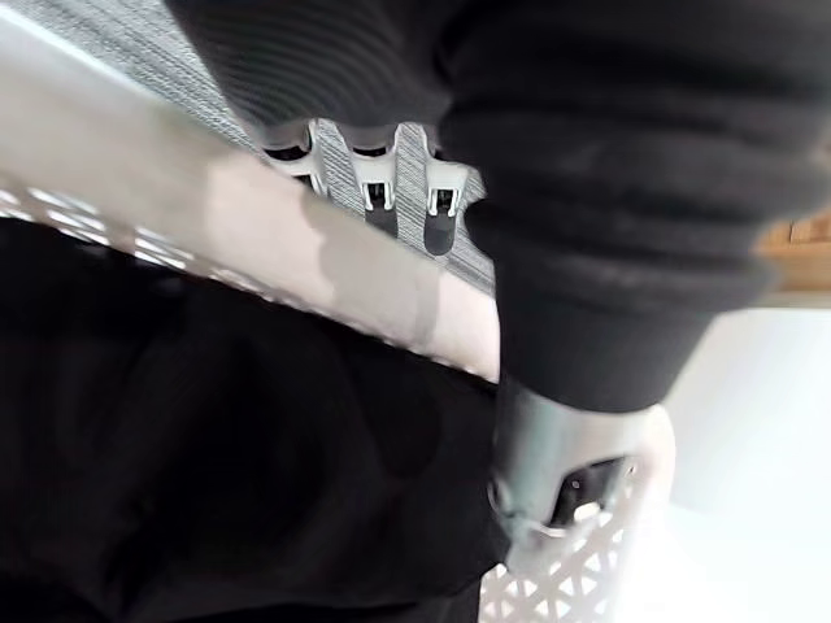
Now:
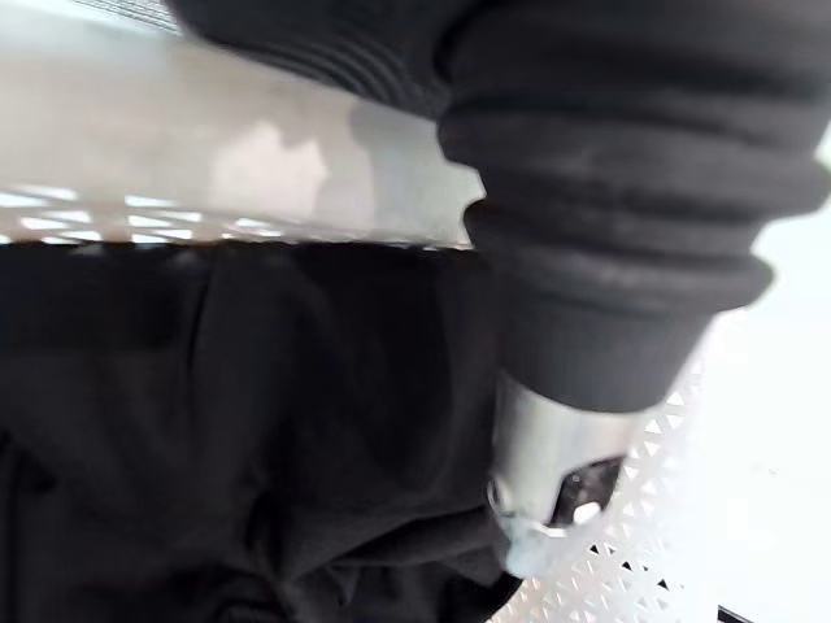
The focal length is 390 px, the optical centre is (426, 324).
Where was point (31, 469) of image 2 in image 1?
out of view
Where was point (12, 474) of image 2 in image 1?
out of view
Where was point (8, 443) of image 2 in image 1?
out of view
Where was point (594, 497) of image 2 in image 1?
on the gripper
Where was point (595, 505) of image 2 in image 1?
on the gripper
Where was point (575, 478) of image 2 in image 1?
on the gripper
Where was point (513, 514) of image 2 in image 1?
on the gripper
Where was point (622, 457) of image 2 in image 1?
on the gripper
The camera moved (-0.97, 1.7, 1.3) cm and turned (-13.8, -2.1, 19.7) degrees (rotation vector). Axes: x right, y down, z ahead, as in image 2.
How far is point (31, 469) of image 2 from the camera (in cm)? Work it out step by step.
Same point in image 1: out of view, so can't triangulate
Depth by eye ~ 9.7 cm
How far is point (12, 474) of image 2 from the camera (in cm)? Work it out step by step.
Same point in image 1: out of view, so can't triangulate
Depth by eye ~ 9.6 cm
